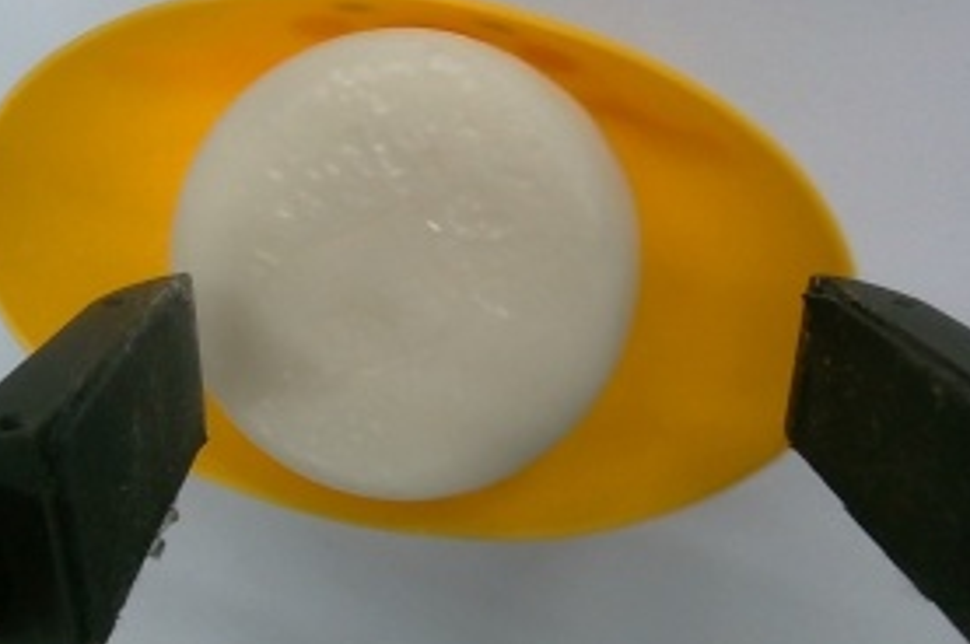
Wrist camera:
Q: In a 1x2 grid whose cells are indexed by increasing x, which cell contains the yellow bowl at pixel 99,127, column 1 or column 0?
(1) column 0
(2) column 1
A: 1
Q: Turning the photo upside down by flipping it top to bottom, on which side would the yellow bowl at pixel 99,127 appear, right or left?
(1) left
(2) right
A: 1
